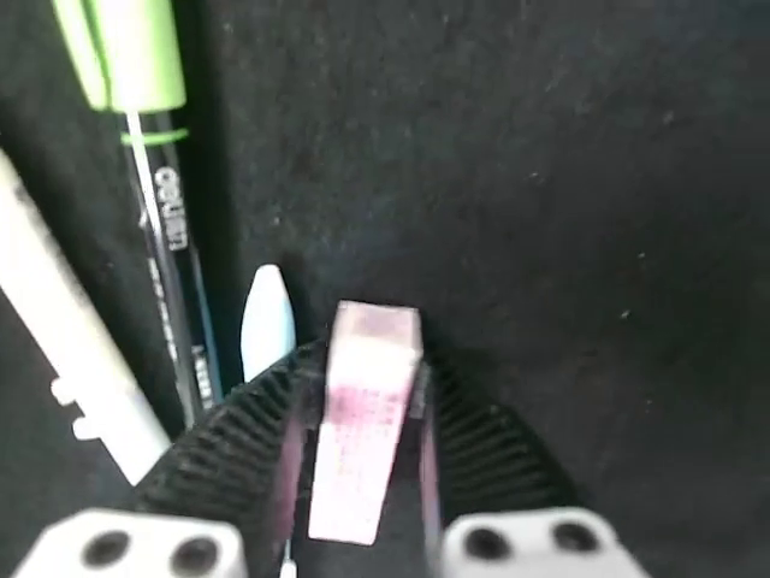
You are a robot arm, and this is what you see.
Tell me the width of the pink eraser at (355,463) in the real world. 1.8cm or so.
